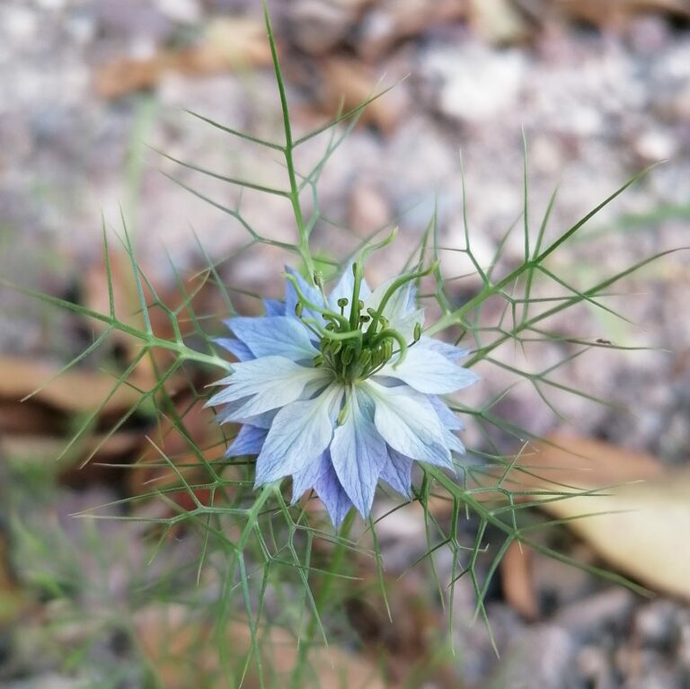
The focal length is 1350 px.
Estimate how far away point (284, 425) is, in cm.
19.9
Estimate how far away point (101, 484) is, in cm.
31.1
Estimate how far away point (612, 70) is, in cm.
43.1
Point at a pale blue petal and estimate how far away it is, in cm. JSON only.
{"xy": [358, 452], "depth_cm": 19.9}
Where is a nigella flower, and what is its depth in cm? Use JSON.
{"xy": [341, 391], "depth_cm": 20.8}
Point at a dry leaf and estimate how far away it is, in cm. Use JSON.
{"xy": [190, 60], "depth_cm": 41.8}
